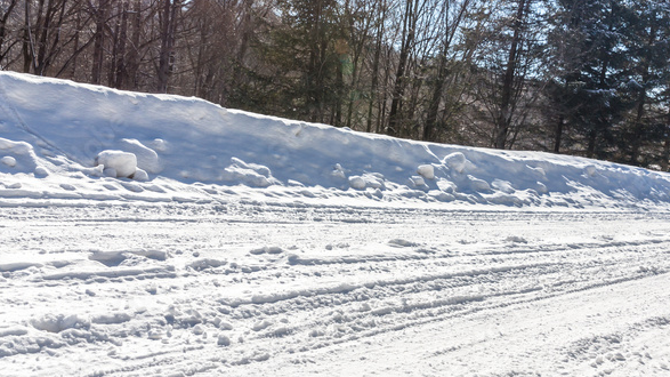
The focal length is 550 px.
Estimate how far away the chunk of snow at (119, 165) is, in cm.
469.9
